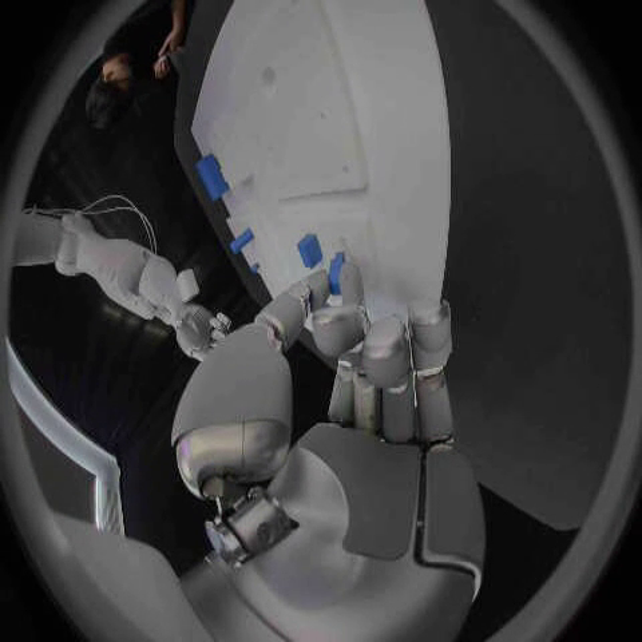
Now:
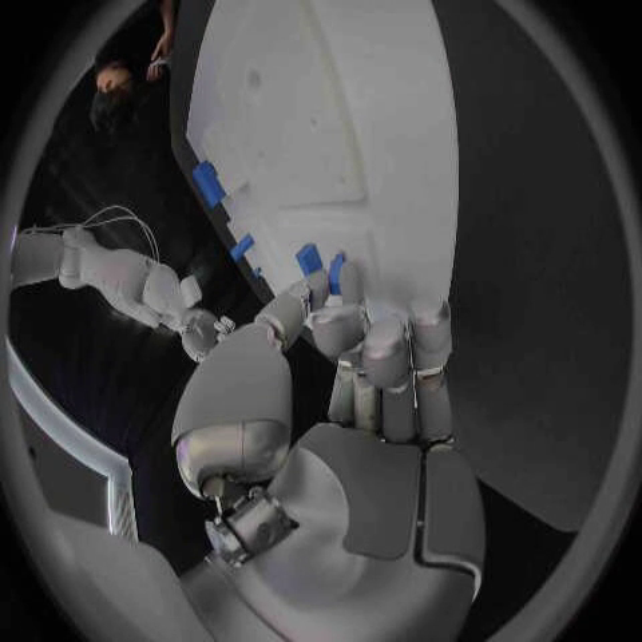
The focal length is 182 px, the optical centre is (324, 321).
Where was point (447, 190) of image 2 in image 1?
[442, 180]
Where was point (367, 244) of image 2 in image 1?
[367, 232]
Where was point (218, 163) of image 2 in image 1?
[223, 157]
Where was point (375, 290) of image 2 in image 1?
[373, 280]
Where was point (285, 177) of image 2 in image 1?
[290, 168]
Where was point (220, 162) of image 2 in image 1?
[224, 156]
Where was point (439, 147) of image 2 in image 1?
[435, 141]
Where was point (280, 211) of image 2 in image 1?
[282, 204]
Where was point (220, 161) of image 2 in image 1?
[224, 154]
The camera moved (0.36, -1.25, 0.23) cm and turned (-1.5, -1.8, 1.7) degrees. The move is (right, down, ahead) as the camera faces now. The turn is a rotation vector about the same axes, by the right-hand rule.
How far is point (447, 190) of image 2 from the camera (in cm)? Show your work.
In image 1: (442, 180)
Lens distortion: too large to triangulate
Estimated depth ≈ 6.4 cm
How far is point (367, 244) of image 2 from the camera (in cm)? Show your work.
In image 1: (367, 232)
Lens distortion: too large to triangulate
Estimated depth ≈ 11.3 cm
